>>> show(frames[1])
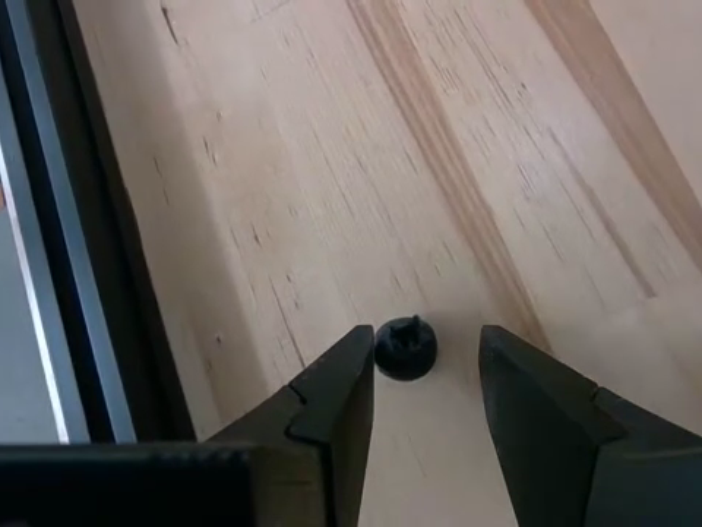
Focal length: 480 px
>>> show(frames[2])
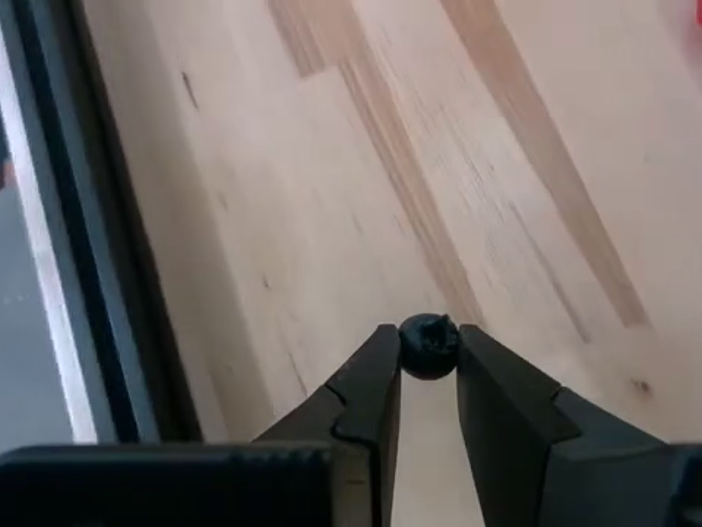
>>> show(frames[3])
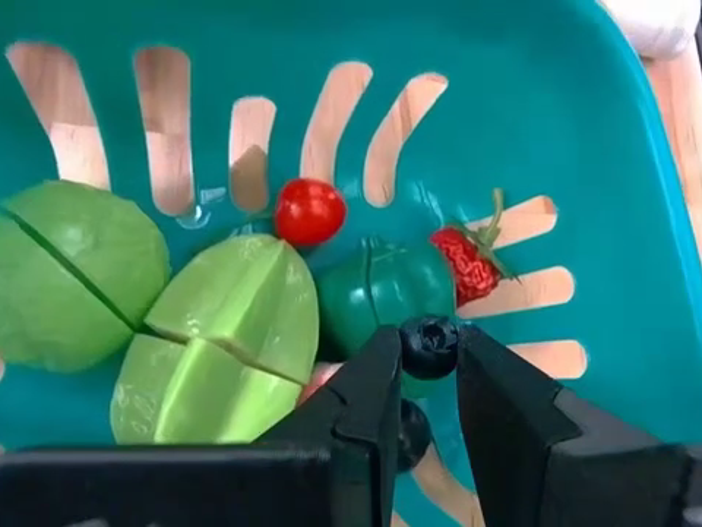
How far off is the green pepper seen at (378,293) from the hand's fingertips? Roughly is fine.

4 centimeters.

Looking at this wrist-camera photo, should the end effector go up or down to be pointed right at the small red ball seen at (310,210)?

Up.

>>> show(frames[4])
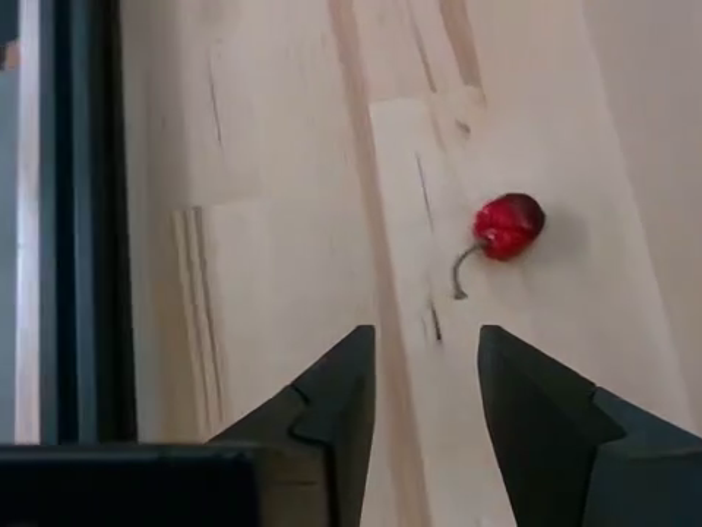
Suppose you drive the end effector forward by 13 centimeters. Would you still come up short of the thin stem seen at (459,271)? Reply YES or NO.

NO.

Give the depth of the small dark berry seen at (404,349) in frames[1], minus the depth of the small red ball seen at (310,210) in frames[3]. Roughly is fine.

-6 centimeters.

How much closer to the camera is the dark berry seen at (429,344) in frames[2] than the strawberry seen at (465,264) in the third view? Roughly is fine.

7 centimeters.

